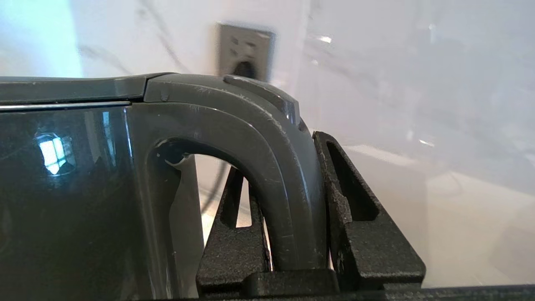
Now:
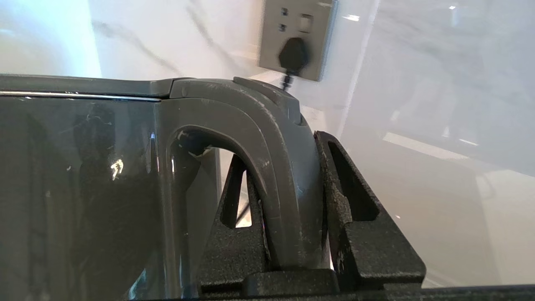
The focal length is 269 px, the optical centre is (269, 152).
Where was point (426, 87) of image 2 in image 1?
[343, 100]
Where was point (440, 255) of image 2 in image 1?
hidden
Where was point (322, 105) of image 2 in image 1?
hidden
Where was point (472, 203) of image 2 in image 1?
[386, 193]
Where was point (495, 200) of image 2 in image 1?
[402, 190]
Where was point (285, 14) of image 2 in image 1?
[235, 43]
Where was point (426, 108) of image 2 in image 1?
[345, 117]
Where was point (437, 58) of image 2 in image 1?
[348, 79]
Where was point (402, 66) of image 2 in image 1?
[325, 84]
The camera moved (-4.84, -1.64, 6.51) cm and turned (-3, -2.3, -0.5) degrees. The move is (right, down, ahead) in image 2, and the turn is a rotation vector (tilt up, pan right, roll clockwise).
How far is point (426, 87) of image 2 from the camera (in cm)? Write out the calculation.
In image 1: (343, 100)
Lens distortion: small
Corrected for the turn = (343, 100) rotated by (3, 2.3, 0.5) degrees = (356, 85)
Disparity in x = 356 - 426 = -70 px
Pixels from centre = 356 - 269 = 87 px
Depth = (focal length * move right - pixels from centre * move ahead) / disparity = (269 * (-4.84) - 87 * 6.51) / (-70) = (-1301.96 - 566.37) / (-70) = -1868.33 / (-70) = 26.7 cm
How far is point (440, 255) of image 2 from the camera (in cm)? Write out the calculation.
In image 1: hidden, so can't triangulate
Depth by eye: about 32.1 cm
